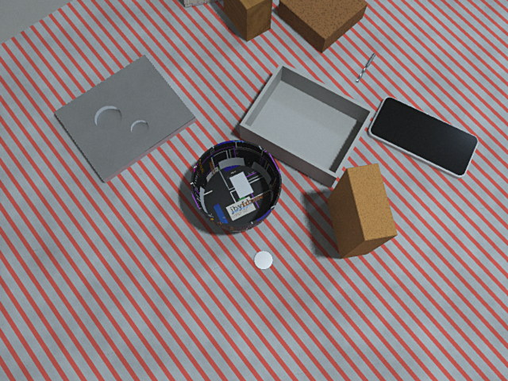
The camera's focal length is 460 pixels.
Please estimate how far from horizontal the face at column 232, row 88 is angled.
0 deg.
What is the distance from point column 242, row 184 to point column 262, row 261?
10.9cm.
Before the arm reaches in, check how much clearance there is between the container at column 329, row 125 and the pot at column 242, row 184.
2.3cm.
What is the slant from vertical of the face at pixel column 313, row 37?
0 deg.
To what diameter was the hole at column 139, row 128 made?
2.5cm.
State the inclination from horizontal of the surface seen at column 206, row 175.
80 deg.
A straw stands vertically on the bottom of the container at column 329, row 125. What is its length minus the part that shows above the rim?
3.9cm.
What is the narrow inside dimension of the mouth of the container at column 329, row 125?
10.4cm.
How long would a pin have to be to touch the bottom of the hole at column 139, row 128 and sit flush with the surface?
0.6cm.
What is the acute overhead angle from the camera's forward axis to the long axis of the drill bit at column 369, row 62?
29 deg.
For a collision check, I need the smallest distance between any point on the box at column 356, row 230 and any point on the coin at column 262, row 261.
8.9cm.
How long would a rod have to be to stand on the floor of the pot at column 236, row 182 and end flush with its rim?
6.5cm.
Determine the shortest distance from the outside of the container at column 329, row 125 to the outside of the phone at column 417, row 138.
0.5cm.
